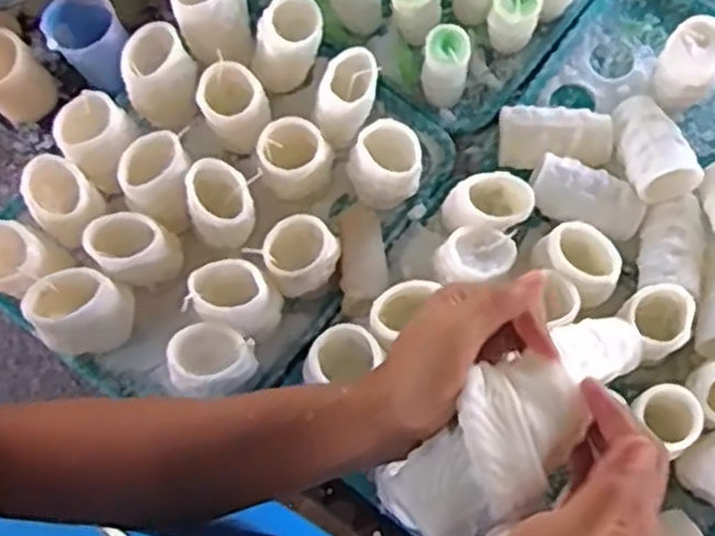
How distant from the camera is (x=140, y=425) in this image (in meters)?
0.466

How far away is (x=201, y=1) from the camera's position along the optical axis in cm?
84.3

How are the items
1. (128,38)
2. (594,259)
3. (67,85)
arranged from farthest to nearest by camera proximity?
(67,85) > (128,38) > (594,259)

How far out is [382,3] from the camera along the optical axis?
909mm

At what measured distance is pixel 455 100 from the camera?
0.897 metres

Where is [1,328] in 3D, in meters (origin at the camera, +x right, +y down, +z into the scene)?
(-0.646, 0.110, 1.543)

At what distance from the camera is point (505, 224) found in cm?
77.7

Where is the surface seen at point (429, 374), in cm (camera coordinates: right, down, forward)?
(3.9, 5.7, 43.1)

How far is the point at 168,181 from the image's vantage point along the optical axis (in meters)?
0.793

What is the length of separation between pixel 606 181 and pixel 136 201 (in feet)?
1.536

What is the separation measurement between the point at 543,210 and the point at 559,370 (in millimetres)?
405

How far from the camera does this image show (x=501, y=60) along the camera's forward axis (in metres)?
0.908

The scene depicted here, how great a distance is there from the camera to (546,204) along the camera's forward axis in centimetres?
81.4

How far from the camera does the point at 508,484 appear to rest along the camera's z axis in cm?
41.6

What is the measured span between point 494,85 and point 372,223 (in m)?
0.225

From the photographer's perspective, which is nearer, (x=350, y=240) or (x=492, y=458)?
(x=492, y=458)

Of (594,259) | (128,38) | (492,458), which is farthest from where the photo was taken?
(128,38)

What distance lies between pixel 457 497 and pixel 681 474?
0.401 m

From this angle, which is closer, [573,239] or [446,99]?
[573,239]

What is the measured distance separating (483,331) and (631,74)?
1.870 ft

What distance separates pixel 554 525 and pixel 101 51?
67.8cm

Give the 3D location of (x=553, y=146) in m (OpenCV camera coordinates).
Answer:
(0.208, -0.129, 0.839)

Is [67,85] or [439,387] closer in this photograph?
[439,387]
